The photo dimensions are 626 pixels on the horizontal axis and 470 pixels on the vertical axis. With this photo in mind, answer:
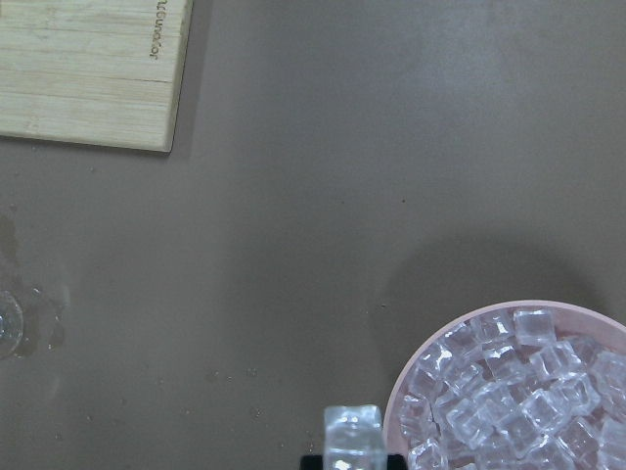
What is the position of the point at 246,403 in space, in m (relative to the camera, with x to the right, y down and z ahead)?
(-0.062, 0.158, 0.419)

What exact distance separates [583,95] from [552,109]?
28 mm

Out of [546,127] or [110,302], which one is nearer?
[546,127]

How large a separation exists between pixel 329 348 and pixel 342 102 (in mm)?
226

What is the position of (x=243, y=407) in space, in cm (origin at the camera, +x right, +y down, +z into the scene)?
(-6.6, 16.1, 41.9)

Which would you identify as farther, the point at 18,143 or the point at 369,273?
the point at 18,143

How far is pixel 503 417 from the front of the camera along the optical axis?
1.067ft

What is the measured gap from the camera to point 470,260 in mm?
394

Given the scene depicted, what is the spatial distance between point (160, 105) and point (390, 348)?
312 mm

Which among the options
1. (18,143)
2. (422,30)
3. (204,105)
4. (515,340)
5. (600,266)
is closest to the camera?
(515,340)

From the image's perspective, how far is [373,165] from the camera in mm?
412

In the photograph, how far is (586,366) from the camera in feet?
1.05

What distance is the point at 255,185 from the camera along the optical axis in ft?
1.41

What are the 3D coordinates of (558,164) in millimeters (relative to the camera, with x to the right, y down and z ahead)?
(209, -59, 387)

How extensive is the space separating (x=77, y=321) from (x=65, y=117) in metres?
0.20

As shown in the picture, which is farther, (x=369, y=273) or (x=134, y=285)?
(x=134, y=285)

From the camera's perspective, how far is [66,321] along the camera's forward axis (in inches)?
17.81

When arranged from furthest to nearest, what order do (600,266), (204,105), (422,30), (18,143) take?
(18,143) → (204,105) → (422,30) → (600,266)

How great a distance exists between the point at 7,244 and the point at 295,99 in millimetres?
334

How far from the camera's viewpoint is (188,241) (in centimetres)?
43.7

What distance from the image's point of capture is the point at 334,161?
0.42m

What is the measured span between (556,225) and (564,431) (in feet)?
0.54

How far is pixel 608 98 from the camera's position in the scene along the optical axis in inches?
15.10
